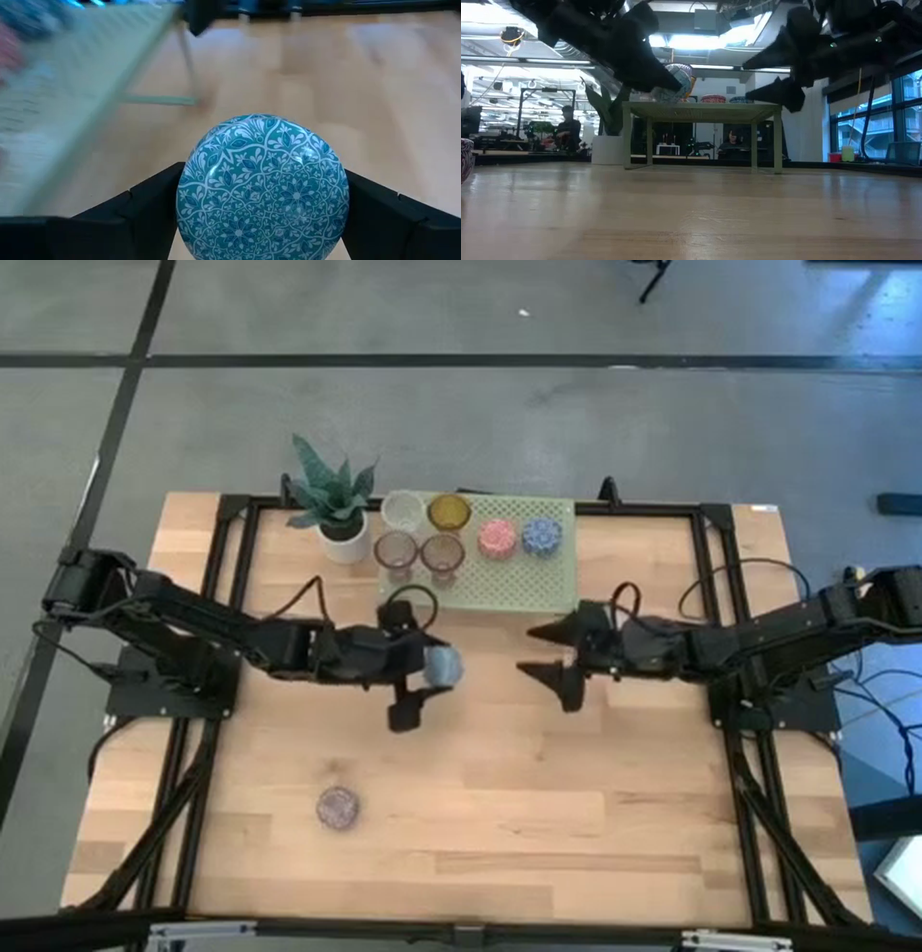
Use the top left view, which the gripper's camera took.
Query: Compute the depth of the blue patterned candle holder at column 263, row 185 in camera coordinates. (Unit: m)
Result: 0.077
Query: Need depth of point column 70, row 149 from the camera. (Unit: m)
Result: 0.127
Query: Say the depth of point column 158, row 224. (Unit: m)
Result: 0.076
Query: Estimate how far from the lens point column 281, row 105 is. (Unit: m)
Result: 0.327
